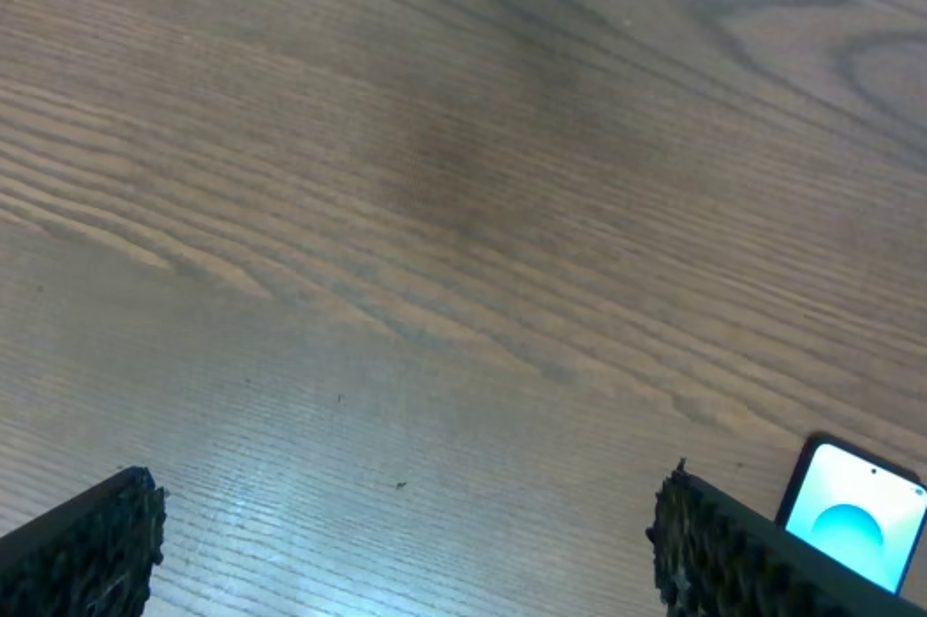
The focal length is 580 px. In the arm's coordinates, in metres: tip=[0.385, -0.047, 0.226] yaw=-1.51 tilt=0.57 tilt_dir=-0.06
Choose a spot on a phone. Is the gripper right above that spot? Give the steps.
Phone: pixel (857, 501)
Going straight down, the gripper lands at: (381, 403)
Gap right in the image ≈ 0.272 m
Gap up in the image ≈ -0.055 m
Image right, in the arm's axes = (cos(yaw), sin(yaw)) = (cos(-1.51), sin(-1.51)) = (0.061, -0.998)
Image up, in the arm's axes = (-sin(yaw), cos(yaw)) = (0.998, 0.061)
Move = gap right × image right + gap up × image up = 0.272 × (0.061, -0.998) + (-0.055) × (0.998, 0.061) = (-0.038, -0.275) m
Goal = tip + move = (0.385, -0.047) + (-0.038, -0.275) = (0.347, -0.322) m
Distance to move = √((-0.038)² + (-0.275)²) = 0.278 m
Lined up (within 0.02 m)? 0.278 ≥ 0.02, so no
